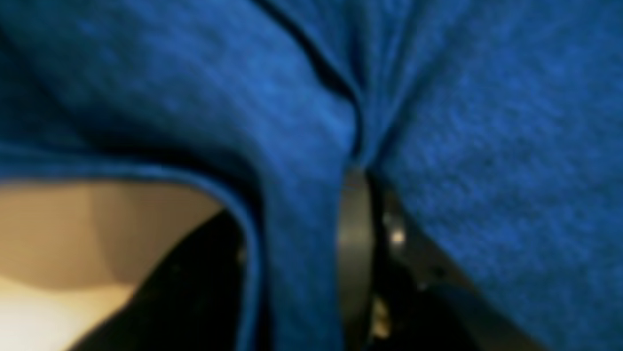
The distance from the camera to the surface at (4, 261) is 4.7in.
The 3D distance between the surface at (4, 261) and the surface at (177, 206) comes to 1.7in.
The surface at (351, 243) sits 3.6in from the camera.
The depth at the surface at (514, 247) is 5.1in.
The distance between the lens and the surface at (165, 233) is 5.0in.
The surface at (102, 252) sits 4.9in from the camera.
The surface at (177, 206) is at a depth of 5.0in.
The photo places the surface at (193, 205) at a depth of 5.1in.
